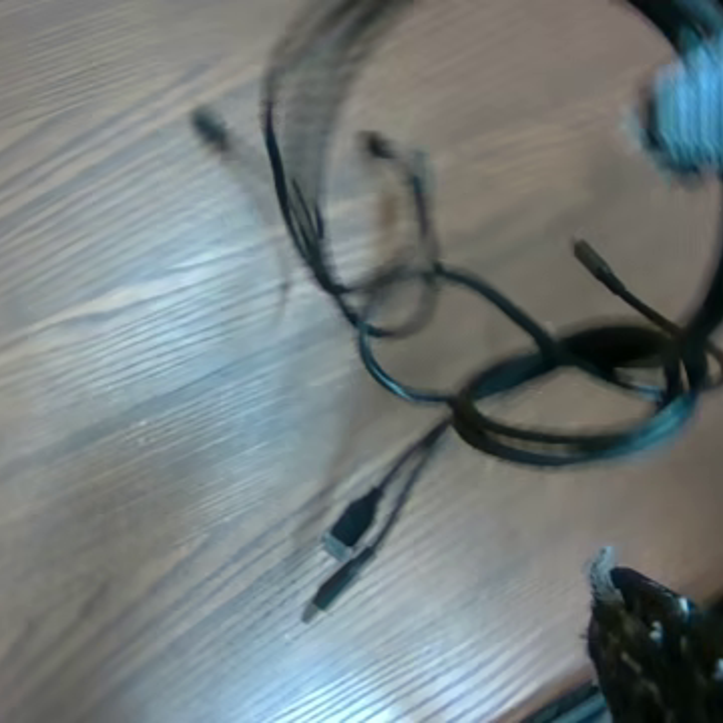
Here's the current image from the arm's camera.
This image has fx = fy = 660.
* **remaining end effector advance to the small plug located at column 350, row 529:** 26.3 centimeters
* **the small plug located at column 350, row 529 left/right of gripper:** right
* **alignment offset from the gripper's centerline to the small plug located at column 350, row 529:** right by 4.1 centimeters, down by 21.2 centimeters
